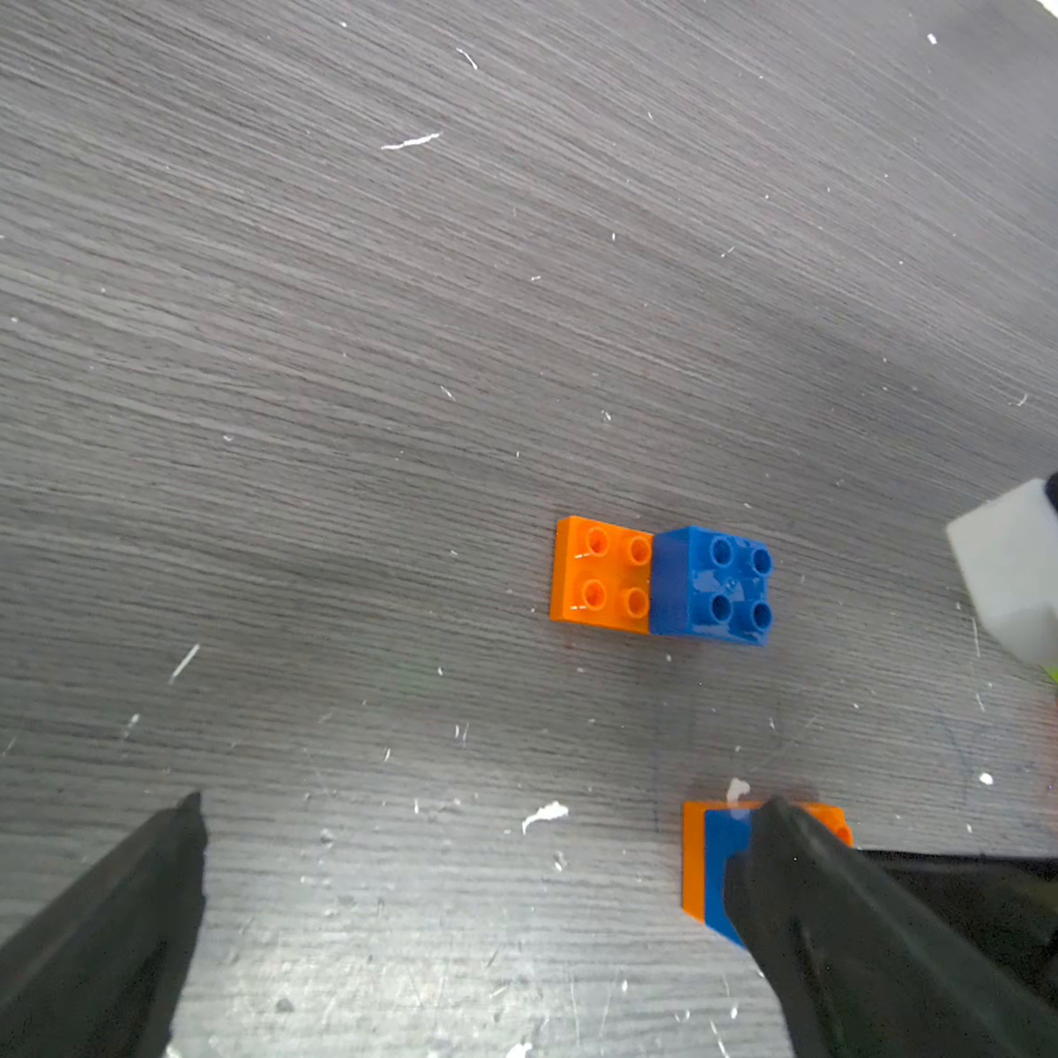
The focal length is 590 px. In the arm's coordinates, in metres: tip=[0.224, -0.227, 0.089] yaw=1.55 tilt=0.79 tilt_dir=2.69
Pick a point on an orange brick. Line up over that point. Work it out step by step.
Orange brick: pixel (602, 563)
Where the gripper would land: (353, 768)
Error right in the picture ~ 0.078 m
Error up in the picture ~ 0.057 m
Picture right, in the arm's axes = (cos(yaw), sin(yaw)) = (cos(1.55), sin(1.55)) = (0.021, 1.000)
Picture up, in the arm's axes = (-sin(yaw), cos(yaw)) = (-1.000, 0.021)
Move = error right * picture right + error up * picture up = 0.078 * (0.021, 1.000) + 0.057 * (-1.000, 0.021) = (-0.055, 0.079) m
New position = tip + move = (0.224, -0.227) + (-0.055, 0.079) = (0.169, -0.148) m
Length of the move = sqrt((-0.055)**2 + 0.079**2) = 0.096 m
Lined up before moving (within 0.02 m)? 0.096 >= 0.02, so no
